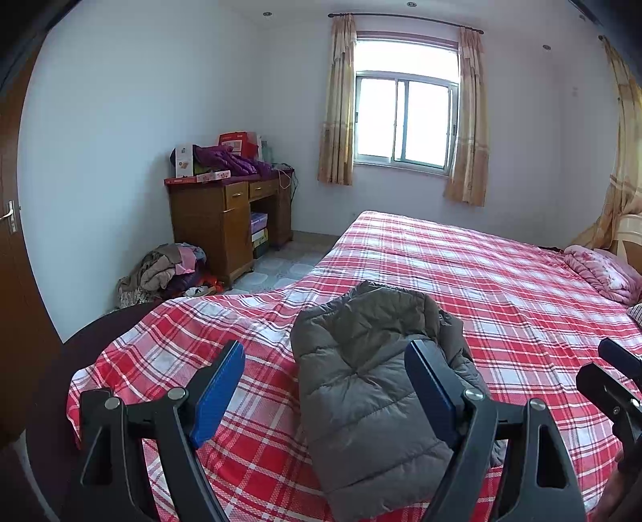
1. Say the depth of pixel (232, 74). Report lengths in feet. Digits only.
5.6
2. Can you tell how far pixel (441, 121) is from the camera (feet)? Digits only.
6.2
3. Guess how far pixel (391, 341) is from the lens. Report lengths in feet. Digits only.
0.9
